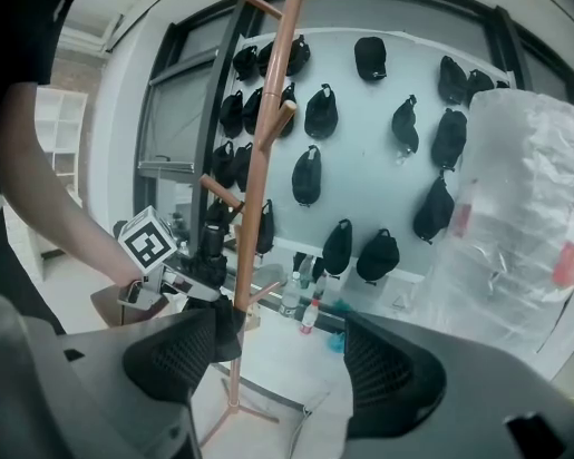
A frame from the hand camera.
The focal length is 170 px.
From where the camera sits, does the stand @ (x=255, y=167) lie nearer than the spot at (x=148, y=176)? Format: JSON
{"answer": true}

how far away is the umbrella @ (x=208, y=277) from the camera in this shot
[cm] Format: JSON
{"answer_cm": 28.8}

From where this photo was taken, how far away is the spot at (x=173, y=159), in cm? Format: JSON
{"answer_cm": 101.1}

